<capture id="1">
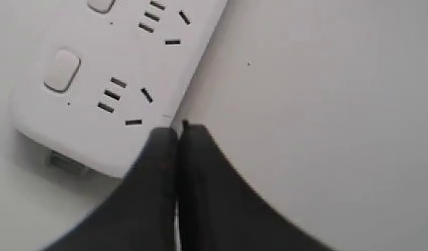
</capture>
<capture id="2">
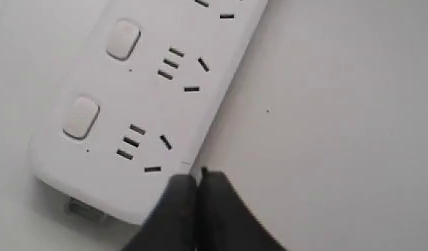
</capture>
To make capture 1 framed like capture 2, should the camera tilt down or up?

up

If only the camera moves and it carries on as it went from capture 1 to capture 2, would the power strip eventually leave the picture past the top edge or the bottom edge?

the bottom edge

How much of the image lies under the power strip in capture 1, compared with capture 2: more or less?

more

